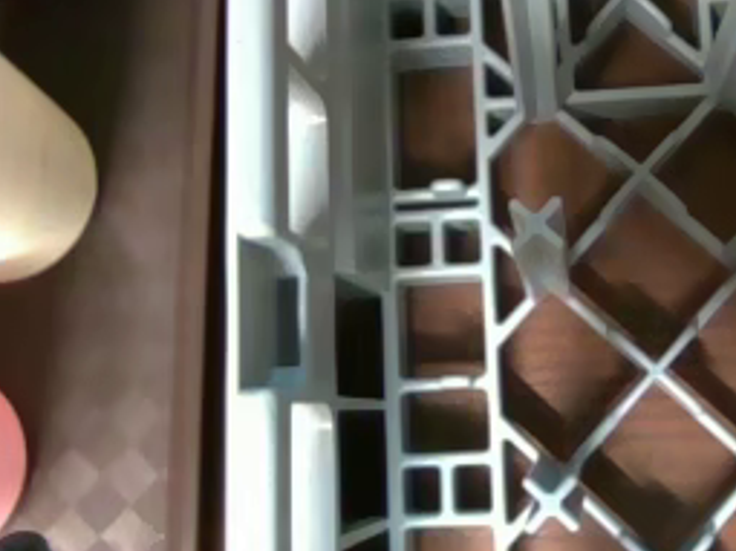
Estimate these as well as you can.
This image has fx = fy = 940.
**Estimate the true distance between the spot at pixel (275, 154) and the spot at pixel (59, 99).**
About 14.7 cm

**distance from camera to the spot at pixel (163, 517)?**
About 27.9 cm

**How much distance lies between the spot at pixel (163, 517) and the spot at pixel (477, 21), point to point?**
About 16.8 cm

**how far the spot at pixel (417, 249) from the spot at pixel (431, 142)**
About 3.4 cm

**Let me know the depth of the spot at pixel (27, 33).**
About 31.5 cm

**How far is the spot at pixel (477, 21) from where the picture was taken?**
About 26.8 cm

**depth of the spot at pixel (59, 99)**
About 30.9 cm

